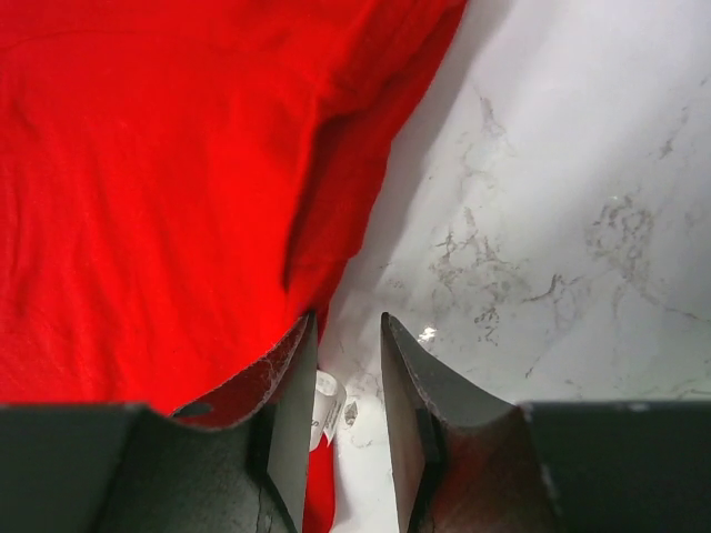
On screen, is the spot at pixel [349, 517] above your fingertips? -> no
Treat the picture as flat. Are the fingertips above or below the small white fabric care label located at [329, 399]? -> above
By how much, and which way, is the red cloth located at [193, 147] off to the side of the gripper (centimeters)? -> left 5.8 cm
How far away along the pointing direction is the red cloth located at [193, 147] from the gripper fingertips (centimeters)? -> 6.1 cm
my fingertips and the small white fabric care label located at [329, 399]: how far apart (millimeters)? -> 47 mm
